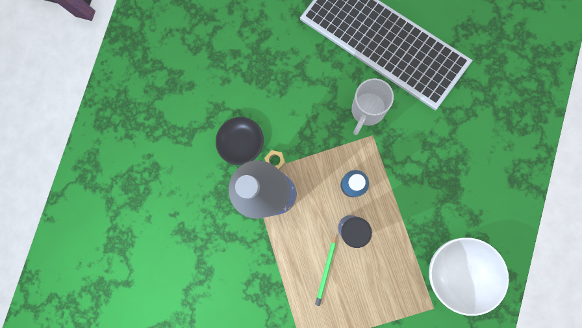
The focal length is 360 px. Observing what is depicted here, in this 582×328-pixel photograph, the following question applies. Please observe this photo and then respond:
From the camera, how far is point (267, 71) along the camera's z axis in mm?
814

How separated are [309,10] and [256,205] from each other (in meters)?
0.50

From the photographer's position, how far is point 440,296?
2.284 feet

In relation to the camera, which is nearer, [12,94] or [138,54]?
[138,54]

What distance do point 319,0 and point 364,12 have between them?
0.10 metres

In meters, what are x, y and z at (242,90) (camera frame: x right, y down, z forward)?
(-0.108, -0.163, 0.814)

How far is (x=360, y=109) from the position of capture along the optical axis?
698 mm

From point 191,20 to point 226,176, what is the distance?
37.2 centimetres

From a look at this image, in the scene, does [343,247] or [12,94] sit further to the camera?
[12,94]

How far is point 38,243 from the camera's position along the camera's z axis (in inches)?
32.09

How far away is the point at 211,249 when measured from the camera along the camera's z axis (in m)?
0.78

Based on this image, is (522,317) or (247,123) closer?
(247,123)

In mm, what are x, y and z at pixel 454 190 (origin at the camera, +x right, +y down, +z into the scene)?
(337, 54, 751)

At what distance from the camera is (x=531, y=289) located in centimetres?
128.9

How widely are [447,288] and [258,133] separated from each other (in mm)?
496

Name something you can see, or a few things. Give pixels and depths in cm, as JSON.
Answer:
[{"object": "bowl", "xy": [239, 140], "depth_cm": 79.8}, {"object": "can", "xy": [354, 231], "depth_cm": 62.8}, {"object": "pencil", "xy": [326, 271], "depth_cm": 74.5}]

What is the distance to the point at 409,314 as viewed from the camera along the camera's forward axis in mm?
731

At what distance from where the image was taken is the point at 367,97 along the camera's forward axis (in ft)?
2.57
